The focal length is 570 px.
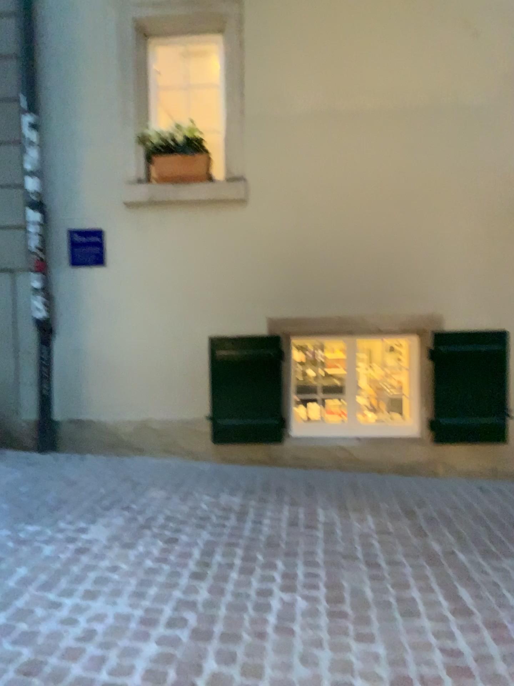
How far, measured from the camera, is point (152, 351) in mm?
4402

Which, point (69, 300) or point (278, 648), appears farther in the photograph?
point (69, 300)

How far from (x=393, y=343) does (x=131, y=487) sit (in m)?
2.19

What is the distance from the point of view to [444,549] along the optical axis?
296cm

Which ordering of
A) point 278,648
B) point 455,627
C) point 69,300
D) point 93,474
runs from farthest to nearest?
point 69,300
point 93,474
point 455,627
point 278,648

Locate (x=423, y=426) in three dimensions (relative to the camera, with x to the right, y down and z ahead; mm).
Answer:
(1250, 677, 4273)

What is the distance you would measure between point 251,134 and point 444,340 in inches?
82.0

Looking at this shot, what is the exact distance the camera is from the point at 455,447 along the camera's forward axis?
4.26 meters

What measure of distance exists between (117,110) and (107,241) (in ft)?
3.23

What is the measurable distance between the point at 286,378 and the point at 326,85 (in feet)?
7.23

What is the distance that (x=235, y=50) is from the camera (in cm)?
418

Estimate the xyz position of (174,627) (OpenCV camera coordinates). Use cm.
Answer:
(-32, 113, 222)

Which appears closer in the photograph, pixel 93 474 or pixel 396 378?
pixel 93 474

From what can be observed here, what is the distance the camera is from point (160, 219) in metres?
4.32

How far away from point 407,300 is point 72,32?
3.18 metres

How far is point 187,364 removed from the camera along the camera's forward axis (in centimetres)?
440

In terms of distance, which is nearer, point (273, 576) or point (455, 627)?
point (455, 627)

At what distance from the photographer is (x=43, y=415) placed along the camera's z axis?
4379 millimetres

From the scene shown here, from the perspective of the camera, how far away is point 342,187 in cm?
422

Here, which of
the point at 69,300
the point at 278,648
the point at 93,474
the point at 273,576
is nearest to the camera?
the point at 278,648

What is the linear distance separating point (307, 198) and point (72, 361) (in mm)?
2196

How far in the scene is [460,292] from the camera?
4230mm

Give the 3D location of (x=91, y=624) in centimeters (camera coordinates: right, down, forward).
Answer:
(-64, 112, 221)
